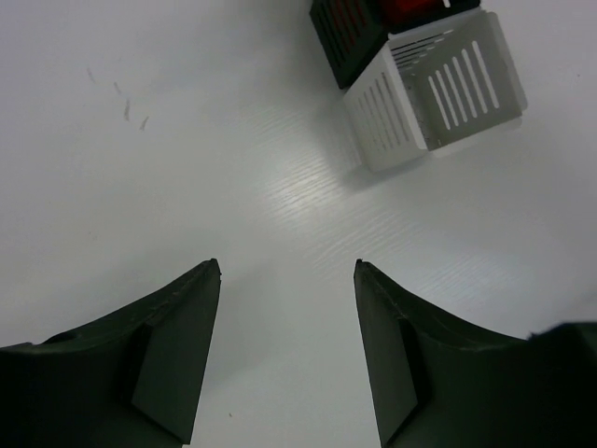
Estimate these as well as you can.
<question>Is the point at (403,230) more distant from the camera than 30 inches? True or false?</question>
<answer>False</answer>
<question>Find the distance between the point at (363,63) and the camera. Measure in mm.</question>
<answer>277 millimeters</answer>
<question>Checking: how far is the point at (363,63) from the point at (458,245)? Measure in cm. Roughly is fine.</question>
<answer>19 centimeters</answer>
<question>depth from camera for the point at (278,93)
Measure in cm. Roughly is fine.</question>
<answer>32 centimeters</answer>
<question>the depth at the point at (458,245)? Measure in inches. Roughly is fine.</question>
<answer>14 inches</answer>
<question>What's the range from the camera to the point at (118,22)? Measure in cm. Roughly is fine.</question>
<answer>30 centimeters</answer>
